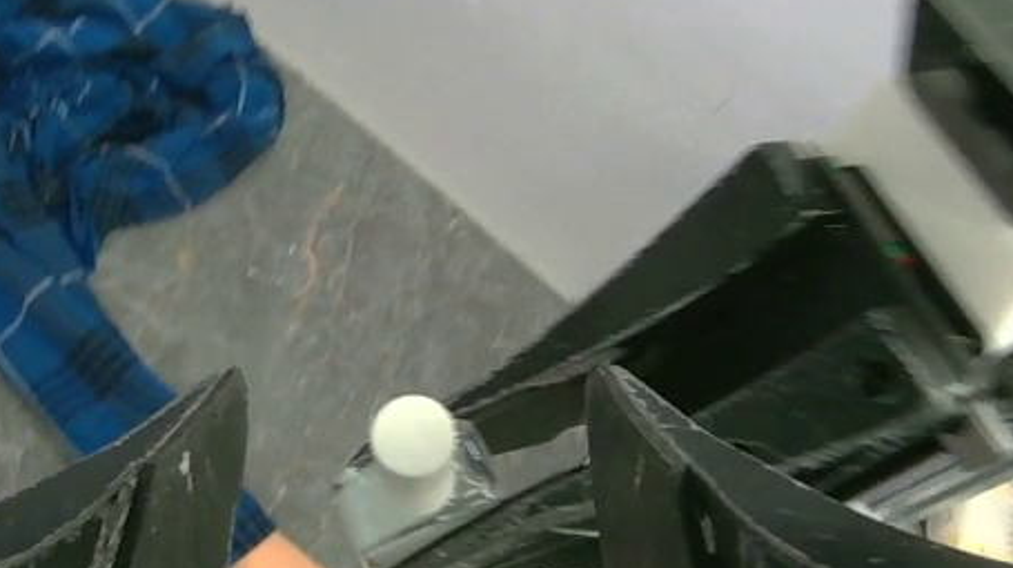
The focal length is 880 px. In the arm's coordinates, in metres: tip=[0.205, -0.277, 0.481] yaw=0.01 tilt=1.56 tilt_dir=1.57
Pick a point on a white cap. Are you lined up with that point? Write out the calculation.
White cap: pixel (410, 431)
Spot straight below the gripper: (384, 430)
Offset right in the image: about 0.005 m
Offset up in the image: about 0.001 m
Image right, in the arm's axes = (cos(yaw), sin(yaw)) = (cos(0.01), sin(0.01)) = (1.000, 0.010)
Image up, in the arm's axes = (-sin(yaw), cos(yaw)) = (-0.010, 1.000)
Move = offset right * image right + offset up * image up = 0.005 * (1.000, 0.010) + 0.001 * (-0.010, 1.000) = (0.005, 0.001) m
Goal = tip + move = (0.205, -0.277) + (0.005, 0.001) = (0.210, -0.276) m
Length of the move = sqrt(0.005^2 + 0.001^2) = 0.005 m
Lined up (within 0.02 m)? 0.005 < 0.02, so yes
